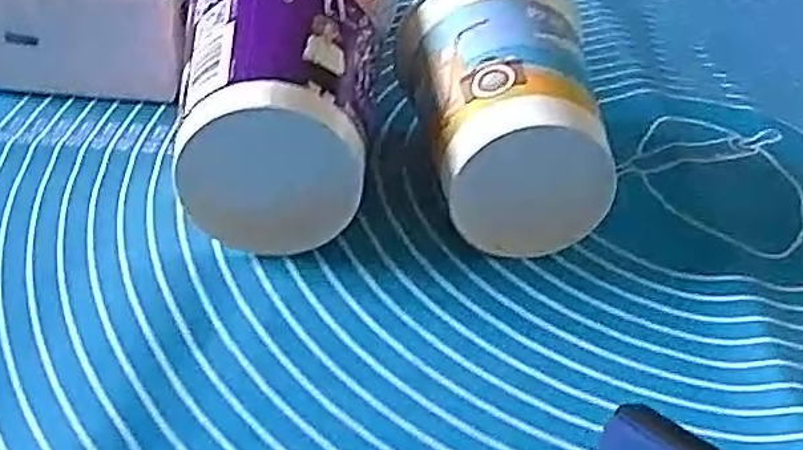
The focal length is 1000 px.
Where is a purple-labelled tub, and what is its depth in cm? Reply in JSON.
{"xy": [279, 89], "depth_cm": 26.5}
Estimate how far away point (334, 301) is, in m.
0.27
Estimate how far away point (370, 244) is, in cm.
29.0
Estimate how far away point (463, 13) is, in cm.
30.3
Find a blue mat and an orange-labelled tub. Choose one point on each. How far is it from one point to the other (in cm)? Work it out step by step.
Blue mat: pixel (145, 367), depth ≈ 24.6 cm
Orange-labelled tub: pixel (505, 129), depth ≈ 26.1 cm
Gap across the image ≈ 11.2 cm
Depth gap = 26.1 - 24.6 = 1.5 cm
Straight-line distance = sqrt(gap across the image^2 + depth gap^2) = sqrt(11.2^2 + 1.5^2) = 11.3 cm
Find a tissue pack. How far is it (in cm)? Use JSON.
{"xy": [81, 7], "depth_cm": 35.5}
